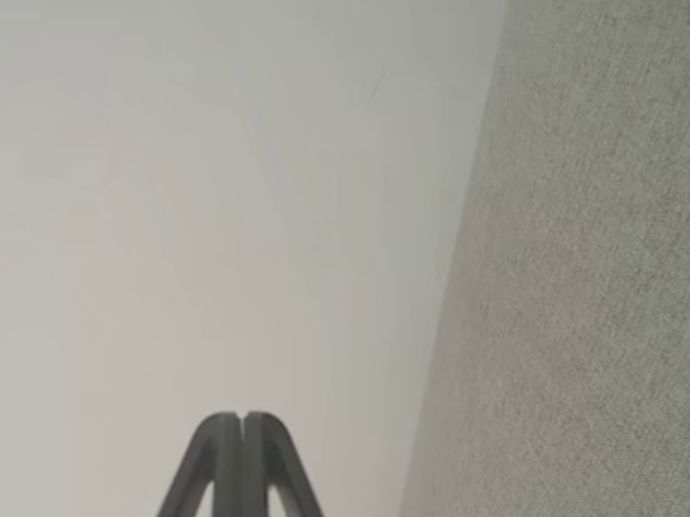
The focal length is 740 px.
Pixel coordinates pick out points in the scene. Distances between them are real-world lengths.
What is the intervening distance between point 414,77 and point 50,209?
30.0 centimetres

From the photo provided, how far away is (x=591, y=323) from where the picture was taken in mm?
253

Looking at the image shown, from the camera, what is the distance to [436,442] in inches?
15.92

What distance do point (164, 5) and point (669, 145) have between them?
40.7 centimetres

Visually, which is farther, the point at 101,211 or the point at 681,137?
the point at 101,211

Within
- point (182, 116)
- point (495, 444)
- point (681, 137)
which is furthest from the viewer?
point (182, 116)

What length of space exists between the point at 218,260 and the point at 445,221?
19.2 cm

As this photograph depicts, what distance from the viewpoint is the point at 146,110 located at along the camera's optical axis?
55.1cm

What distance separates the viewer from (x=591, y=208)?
25.9cm

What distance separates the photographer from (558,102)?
29.1 centimetres

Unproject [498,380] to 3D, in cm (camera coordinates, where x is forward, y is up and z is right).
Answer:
(32.6, -5.3, 6.4)

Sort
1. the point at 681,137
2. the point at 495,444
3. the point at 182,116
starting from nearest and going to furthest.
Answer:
the point at 681,137 → the point at 495,444 → the point at 182,116

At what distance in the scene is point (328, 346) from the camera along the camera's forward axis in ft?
2.181

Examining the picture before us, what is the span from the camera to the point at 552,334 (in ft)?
0.918

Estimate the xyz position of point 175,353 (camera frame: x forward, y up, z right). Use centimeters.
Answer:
(63.3, -8.4, -14.9)

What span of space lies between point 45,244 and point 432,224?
319 mm

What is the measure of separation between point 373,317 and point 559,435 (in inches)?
15.68

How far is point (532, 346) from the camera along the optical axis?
294 mm

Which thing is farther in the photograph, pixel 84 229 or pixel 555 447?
pixel 84 229

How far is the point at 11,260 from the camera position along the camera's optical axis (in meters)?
0.567

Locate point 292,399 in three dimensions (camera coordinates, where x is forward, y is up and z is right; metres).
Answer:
(0.674, -0.129, -0.049)

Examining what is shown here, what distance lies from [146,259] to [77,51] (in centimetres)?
16.9

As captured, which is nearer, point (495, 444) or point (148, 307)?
point (495, 444)
